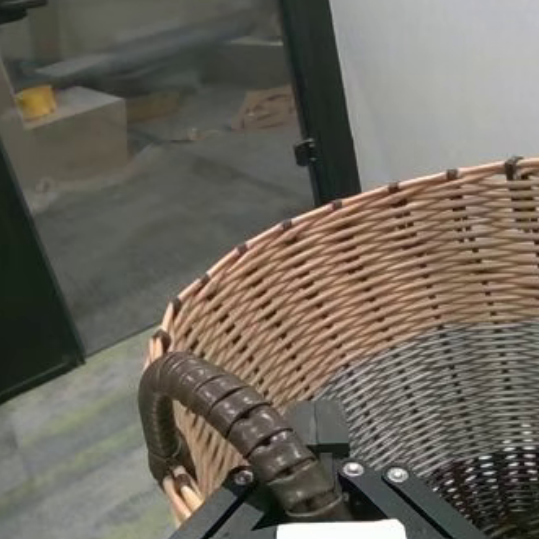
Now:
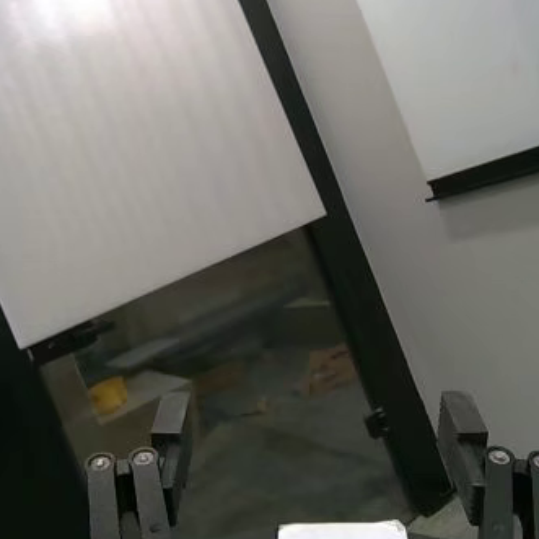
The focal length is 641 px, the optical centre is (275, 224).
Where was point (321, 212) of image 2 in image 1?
out of view
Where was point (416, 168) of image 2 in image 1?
out of view
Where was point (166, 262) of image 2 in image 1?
out of view
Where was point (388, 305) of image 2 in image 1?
[338, 36]
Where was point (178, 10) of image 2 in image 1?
out of view
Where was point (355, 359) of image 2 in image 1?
[295, 86]
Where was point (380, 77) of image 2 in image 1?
out of view
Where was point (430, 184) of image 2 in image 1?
out of view
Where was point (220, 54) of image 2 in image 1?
out of view
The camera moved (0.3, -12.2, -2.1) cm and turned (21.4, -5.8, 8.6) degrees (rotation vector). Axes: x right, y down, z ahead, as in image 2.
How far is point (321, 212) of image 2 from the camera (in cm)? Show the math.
Match in image 1: out of view, so can't triangulate
Depth by eye: about 198.3 cm
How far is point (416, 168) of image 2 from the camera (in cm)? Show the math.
Match in image 1: out of view, so can't triangulate
Depth by eye: about 171.0 cm
